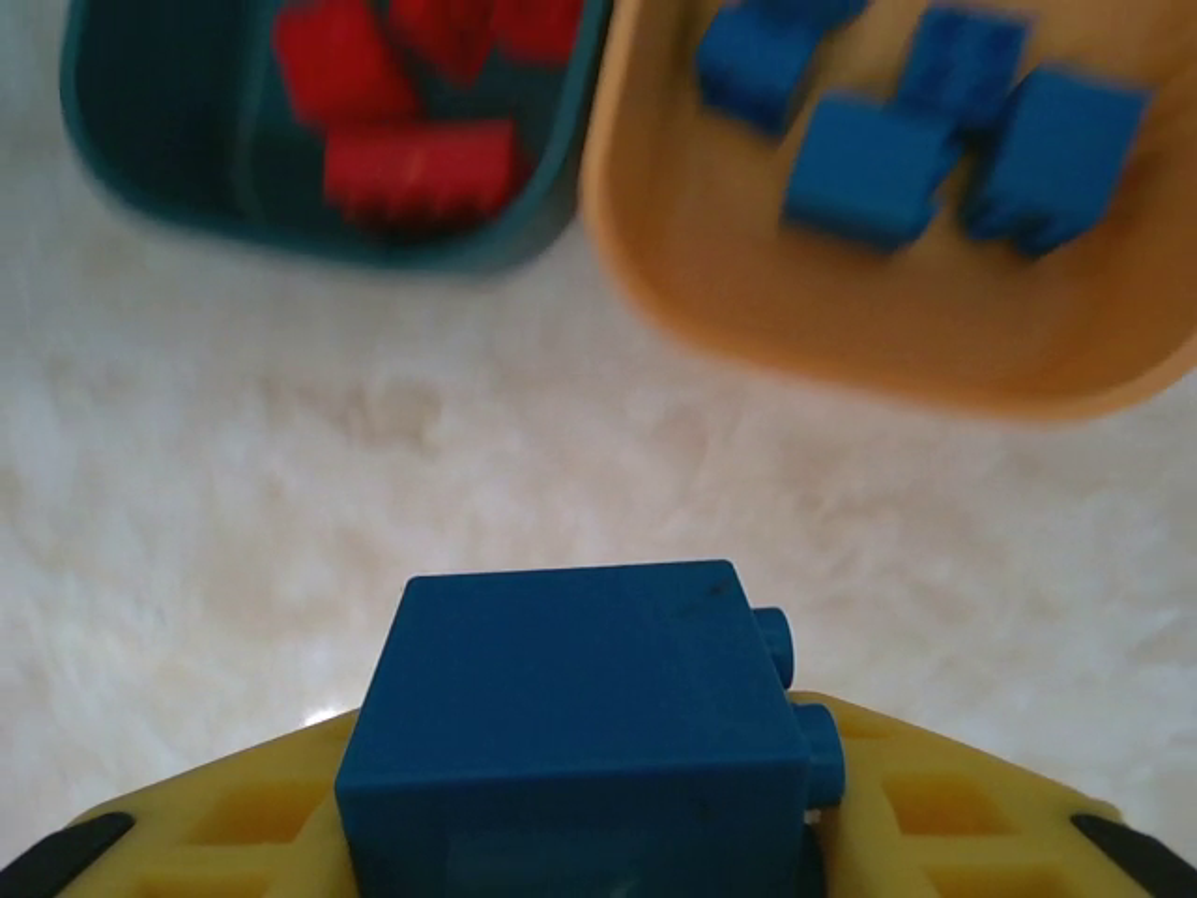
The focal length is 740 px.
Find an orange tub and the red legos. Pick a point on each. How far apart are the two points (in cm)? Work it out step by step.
Orange tub: pixel (844, 345), depth ≈ 24.3 cm
Red legos: pixel (421, 169), depth ≈ 23.6 cm
Difference across the image ≈ 14.9 cm
Depth difference = 24.3 - 23.6 = 0.7 cm
Straight-line distance = sqrt(difference across the image^2 + depth difference^2) = sqrt(14.9^2 + 0.7^2) = 14.9 cm
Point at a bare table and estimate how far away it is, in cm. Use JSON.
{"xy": [563, 470], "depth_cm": 26.4}
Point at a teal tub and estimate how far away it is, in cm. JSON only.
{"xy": [150, 111], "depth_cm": 24.2}
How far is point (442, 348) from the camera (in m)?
0.27
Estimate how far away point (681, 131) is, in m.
0.25
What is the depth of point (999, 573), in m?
0.24
